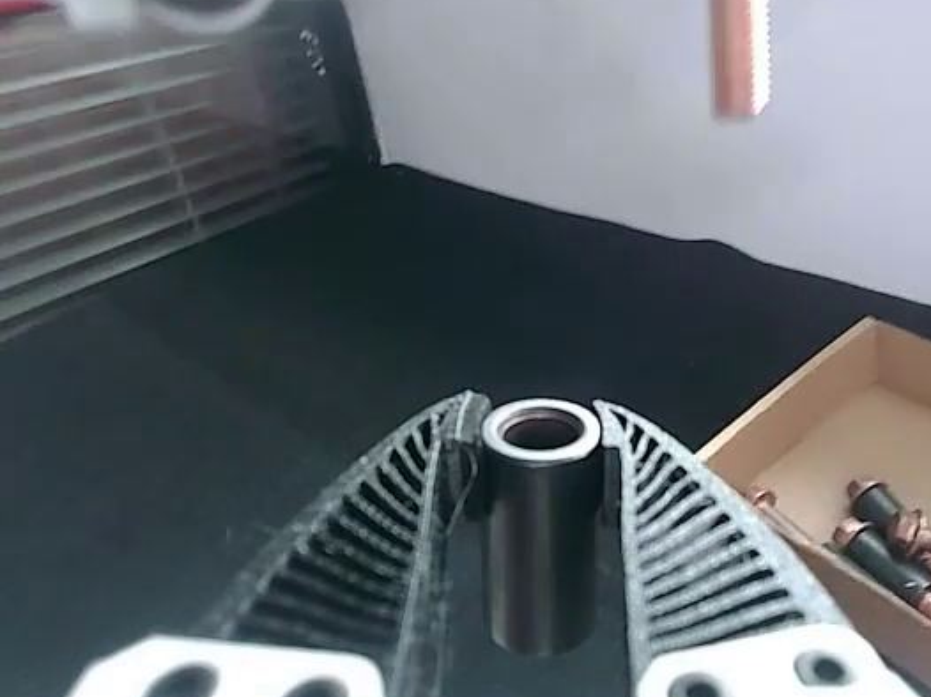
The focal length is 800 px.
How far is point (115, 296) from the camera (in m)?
0.753
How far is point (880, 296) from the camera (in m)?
0.570
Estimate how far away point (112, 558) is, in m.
0.448
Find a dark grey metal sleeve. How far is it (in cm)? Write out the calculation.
Location: (533, 577)
Edges: (542, 400), (542, 655)
Size in pixels = 655 − 400 = 255 px
True size ≈ 4.1 cm
Distance = focal length × true size / size in pixels = 800 × 4.1 / 255 = 12.9 cm
